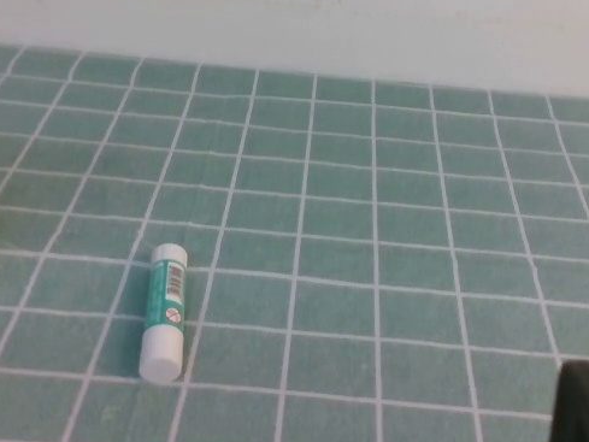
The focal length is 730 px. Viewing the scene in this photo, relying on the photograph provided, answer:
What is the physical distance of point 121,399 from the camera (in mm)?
359

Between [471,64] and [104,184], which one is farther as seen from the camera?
[471,64]

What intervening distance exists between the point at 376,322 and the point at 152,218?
0.515ft

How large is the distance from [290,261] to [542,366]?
155 mm

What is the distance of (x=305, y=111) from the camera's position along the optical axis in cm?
57.0

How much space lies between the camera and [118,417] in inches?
13.82

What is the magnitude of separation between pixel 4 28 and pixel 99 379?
0.35 m

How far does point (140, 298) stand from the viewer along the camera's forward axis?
0.41 m

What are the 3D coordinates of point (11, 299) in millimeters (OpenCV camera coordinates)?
(-154, 43, 403)

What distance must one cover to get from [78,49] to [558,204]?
0.39 metres

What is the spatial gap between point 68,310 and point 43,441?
80 millimetres

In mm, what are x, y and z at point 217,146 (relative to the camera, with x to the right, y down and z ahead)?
(-56, -54, 526)

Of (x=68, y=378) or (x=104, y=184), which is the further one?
(x=104, y=184)

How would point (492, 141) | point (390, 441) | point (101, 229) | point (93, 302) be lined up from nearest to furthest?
point (390, 441)
point (93, 302)
point (101, 229)
point (492, 141)

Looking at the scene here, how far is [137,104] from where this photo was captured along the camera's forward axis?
557 mm

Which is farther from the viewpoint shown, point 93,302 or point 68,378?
point 93,302

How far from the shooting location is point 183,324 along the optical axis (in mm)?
382

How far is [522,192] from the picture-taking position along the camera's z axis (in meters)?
0.51

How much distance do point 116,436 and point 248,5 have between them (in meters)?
0.36

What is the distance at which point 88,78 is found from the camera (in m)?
0.58

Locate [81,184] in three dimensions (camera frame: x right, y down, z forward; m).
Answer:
(-0.139, -0.024, 0.481)

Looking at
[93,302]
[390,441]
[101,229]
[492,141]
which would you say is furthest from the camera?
[492,141]

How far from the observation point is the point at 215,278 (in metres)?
0.43
